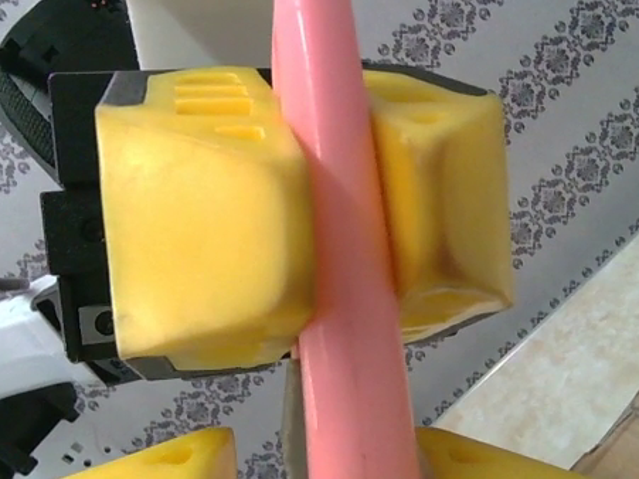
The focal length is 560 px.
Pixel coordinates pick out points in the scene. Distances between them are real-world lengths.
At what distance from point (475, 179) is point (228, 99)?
0.122ft

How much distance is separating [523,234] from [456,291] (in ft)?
2.37

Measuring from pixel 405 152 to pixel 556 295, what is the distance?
76.4 centimetres

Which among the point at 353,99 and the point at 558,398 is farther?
the point at 558,398

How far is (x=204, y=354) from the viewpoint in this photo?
0.07m

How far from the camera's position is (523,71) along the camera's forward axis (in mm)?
705

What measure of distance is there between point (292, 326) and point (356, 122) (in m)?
0.02

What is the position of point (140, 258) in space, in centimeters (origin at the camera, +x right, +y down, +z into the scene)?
(-2.2, 0.2, 6.8)

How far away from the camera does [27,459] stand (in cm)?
39.7

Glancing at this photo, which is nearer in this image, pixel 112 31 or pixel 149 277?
pixel 149 277

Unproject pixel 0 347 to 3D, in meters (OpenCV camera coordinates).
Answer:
(-0.182, 0.062, 0.314)

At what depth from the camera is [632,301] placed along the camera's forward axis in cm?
57.8

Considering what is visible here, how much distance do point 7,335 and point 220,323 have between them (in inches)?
11.49

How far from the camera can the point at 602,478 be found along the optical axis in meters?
0.24

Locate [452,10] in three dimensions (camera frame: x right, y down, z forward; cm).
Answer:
(16.4, -28.2, 68.8)

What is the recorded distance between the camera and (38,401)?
419 millimetres

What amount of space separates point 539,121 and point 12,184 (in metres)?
0.67

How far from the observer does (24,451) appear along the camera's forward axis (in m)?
0.40

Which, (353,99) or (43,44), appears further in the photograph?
(43,44)

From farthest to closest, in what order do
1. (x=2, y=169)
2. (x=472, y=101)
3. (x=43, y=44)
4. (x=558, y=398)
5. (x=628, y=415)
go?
1. (x=2, y=169)
2. (x=558, y=398)
3. (x=628, y=415)
4. (x=43, y=44)
5. (x=472, y=101)

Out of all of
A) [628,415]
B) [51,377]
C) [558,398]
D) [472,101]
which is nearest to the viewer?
[472,101]

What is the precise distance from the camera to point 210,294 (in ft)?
0.21

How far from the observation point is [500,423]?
59.3 centimetres
